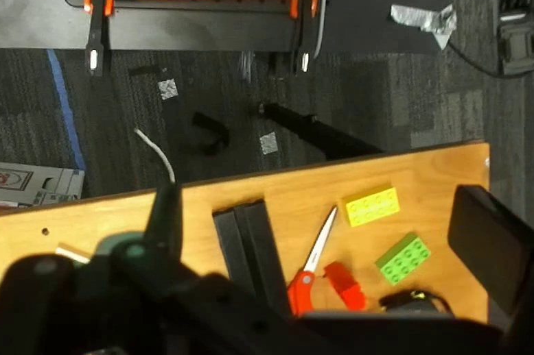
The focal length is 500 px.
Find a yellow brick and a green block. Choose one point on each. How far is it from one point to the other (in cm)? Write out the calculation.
Yellow brick: at (373, 205), depth ≈ 61.2 cm
Green block: at (406, 254), depth ≈ 63.5 cm
Offset in the image plane ≈ 8.2 cm
Depth offset = 63.5 - 61.2 = 2.3 cm
Total distance = √(offset in the image plane² + depth offset²) = √(8.2² + 2.3²) = 8.5 cm
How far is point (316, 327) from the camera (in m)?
0.092
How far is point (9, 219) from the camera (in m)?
0.573
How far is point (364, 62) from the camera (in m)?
1.523
